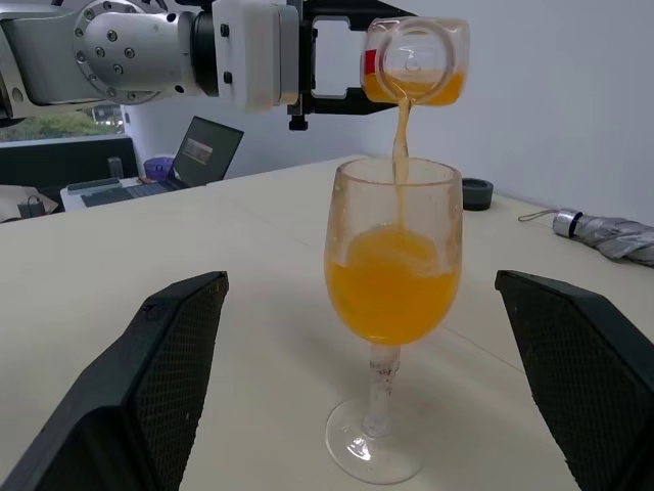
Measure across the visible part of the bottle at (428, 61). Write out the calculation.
True span ≈ 4.8 cm
Edges: (362, 56), (467, 64)
Span in pixels = sqrt((467 - 362)^2 + (64 - 56)^2) = 105 px
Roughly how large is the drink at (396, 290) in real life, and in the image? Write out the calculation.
True span ≈ 5.8 cm
Edges: (350, 242), (432, 328)
Span in pixels = sqrt((432 - 350)^2 + (328 - 242)^2) = 119 px
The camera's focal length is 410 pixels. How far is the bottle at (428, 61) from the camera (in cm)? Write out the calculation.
Distance from the camera = focal length * true span / span in pixels = 410 * 4.8 / 105 = 18.7 cm
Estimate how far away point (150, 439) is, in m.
0.061
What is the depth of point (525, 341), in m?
0.090
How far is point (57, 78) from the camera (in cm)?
23.4
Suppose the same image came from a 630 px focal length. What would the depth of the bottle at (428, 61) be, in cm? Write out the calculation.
Distance from the camera = focal length * true span / span in pixels = 630 * 4.8 / 105 = 28.8 cm
